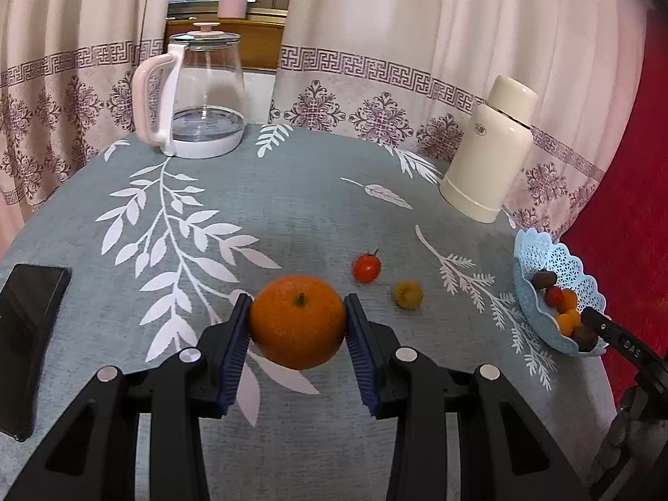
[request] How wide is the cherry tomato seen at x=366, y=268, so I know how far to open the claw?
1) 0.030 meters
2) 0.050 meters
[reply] 1
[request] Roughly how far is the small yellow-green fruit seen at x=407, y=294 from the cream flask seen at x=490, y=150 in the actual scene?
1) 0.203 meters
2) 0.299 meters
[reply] 2
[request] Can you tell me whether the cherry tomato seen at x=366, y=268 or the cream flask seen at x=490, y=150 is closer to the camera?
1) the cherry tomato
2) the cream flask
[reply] 1
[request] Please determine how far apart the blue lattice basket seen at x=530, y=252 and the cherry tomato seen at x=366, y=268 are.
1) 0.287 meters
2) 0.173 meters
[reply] 1
